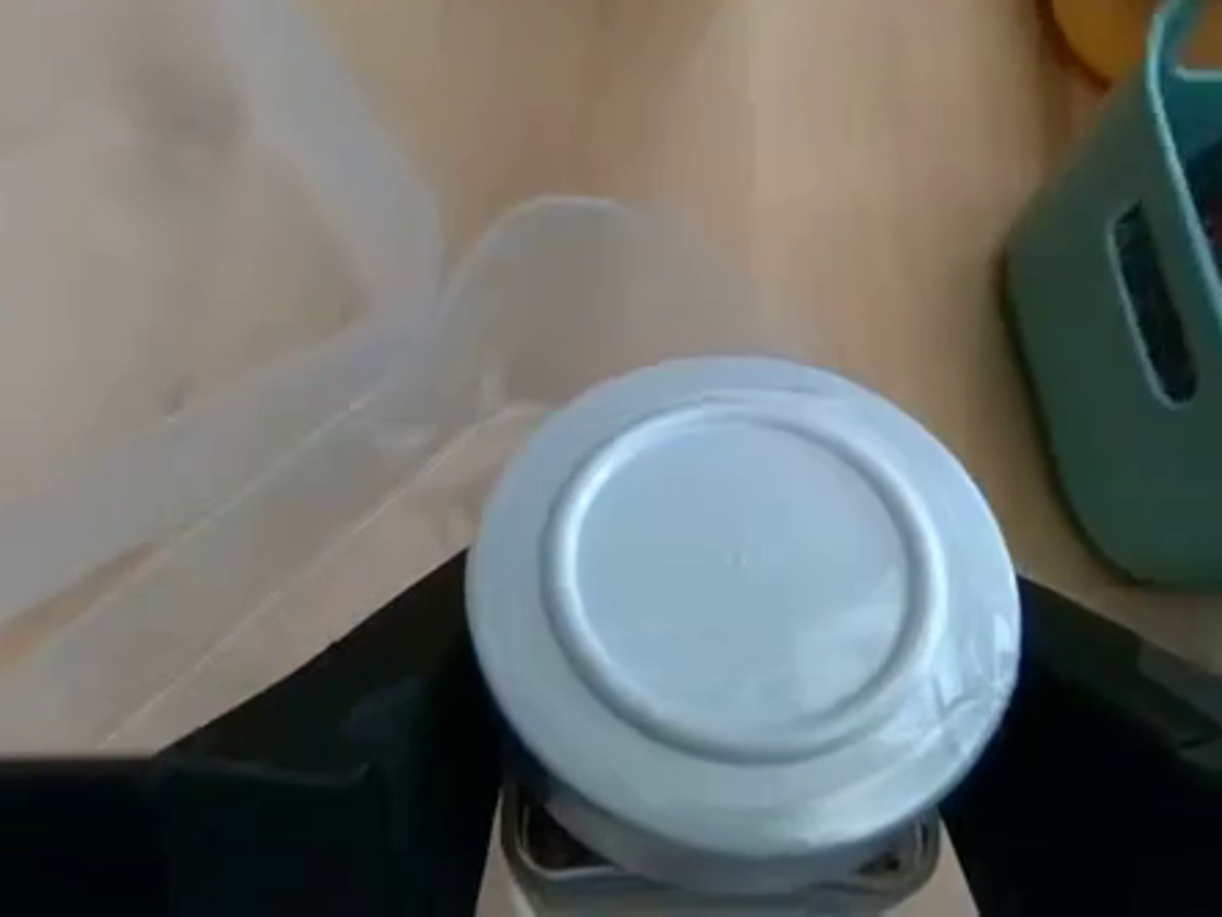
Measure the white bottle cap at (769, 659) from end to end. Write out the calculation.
True size ≈ 4.4 cm
Endpoints: (625, 377), (871, 857)
Size in the image = sqrt((871 - 625)^2 + (857 - 377)^2) = 539 px
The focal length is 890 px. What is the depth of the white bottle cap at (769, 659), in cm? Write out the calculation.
Depth = focal length * true size / size in the image = 890 * 4.4 / 539 = 7.3 cm
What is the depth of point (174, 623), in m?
0.19
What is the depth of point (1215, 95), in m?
0.23
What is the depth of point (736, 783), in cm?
6.5
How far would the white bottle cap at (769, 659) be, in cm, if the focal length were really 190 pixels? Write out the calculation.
Depth = focal length * true size / size in the image = 190 * 4.4 / 539 = 1.6 cm
